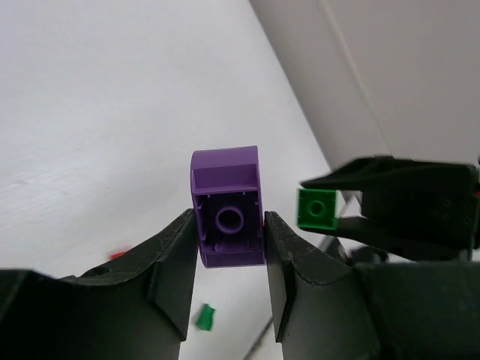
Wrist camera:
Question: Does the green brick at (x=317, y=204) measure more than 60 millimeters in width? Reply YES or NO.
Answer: NO

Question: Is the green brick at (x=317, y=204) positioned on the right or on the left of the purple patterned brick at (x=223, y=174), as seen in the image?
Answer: right

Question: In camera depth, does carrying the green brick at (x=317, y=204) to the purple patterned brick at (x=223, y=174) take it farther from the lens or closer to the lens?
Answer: closer

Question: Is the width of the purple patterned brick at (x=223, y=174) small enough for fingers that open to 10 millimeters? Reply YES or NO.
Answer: NO

